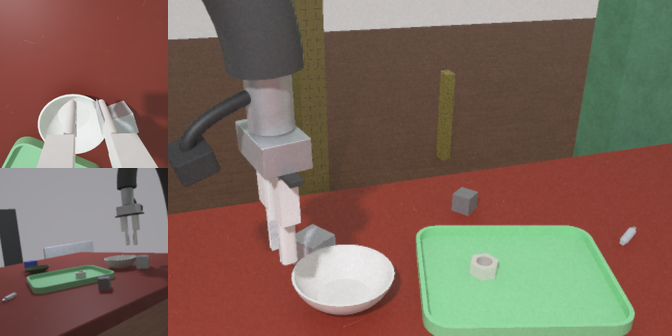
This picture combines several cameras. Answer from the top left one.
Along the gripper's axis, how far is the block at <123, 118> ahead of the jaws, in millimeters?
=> Looks like 33 mm.
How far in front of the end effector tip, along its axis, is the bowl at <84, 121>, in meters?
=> That'd be 0.070 m.
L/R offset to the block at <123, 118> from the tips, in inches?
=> I'd say 2.4 in to the right.
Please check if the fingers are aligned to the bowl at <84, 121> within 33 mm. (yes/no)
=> No
